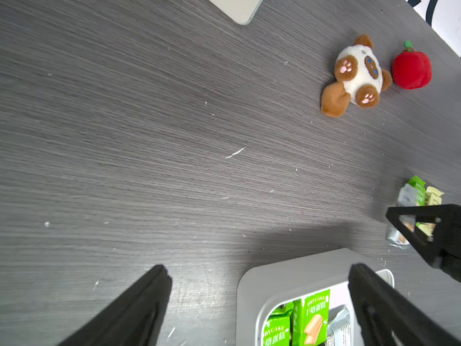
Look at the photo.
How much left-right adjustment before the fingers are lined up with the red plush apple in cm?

right 25.5

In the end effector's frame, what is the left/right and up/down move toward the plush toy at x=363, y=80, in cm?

right 14.1, then up 7.1

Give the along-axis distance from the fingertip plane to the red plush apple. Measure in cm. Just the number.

28.1

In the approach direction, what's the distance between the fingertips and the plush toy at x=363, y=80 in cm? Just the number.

20.6

